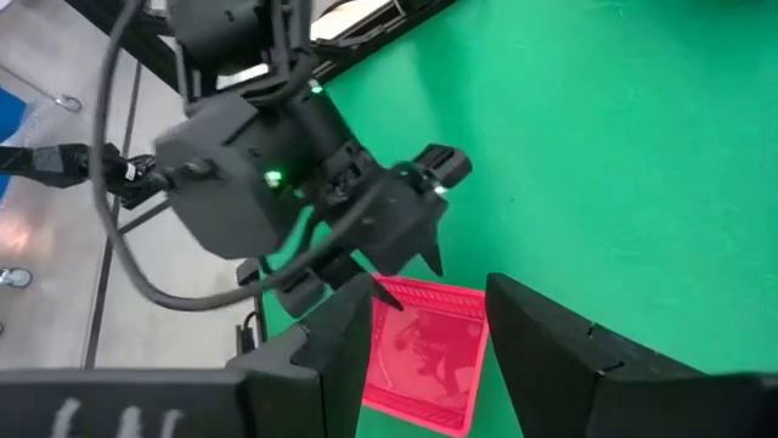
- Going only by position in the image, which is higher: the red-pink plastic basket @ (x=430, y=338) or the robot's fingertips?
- The robot's fingertips.
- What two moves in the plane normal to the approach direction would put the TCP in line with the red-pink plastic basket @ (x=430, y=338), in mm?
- Right by 28 millimetres and down by 191 millimetres.
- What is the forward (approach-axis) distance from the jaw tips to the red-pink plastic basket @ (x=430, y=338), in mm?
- 231 millimetres.
